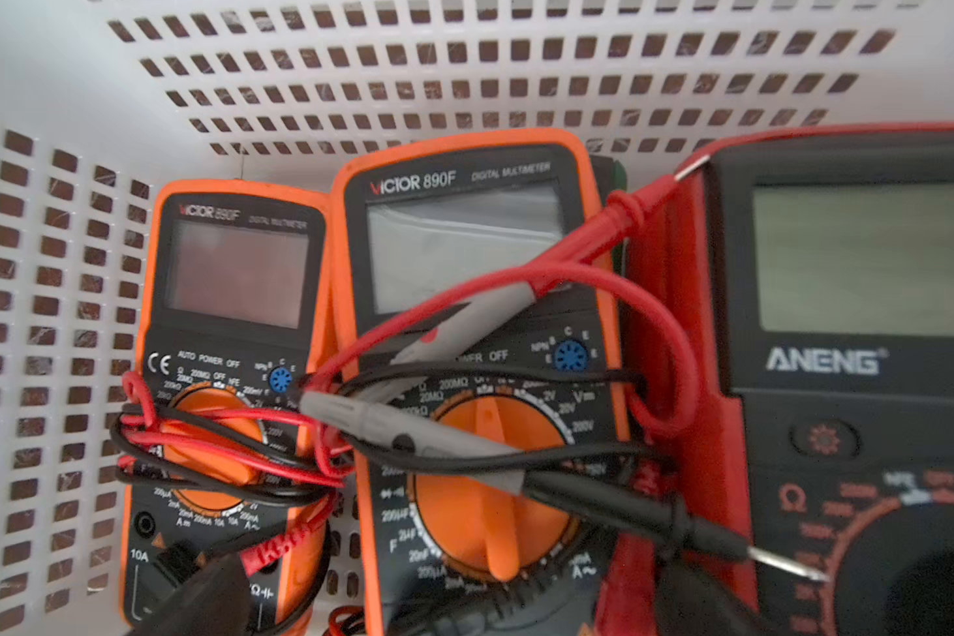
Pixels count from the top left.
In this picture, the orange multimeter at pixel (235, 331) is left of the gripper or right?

left

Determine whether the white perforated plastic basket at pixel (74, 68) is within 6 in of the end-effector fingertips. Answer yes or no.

no

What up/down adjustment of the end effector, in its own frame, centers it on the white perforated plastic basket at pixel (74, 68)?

up by 9.5 cm

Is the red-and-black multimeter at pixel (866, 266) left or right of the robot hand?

right

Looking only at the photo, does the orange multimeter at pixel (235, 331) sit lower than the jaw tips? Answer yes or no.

no

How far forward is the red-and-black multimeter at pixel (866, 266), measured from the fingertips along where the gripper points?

about 3.3 cm

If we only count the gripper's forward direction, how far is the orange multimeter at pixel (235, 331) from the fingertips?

about 8.3 cm

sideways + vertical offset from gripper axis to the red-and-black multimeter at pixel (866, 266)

right by 9.4 cm, up by 5.5 cm

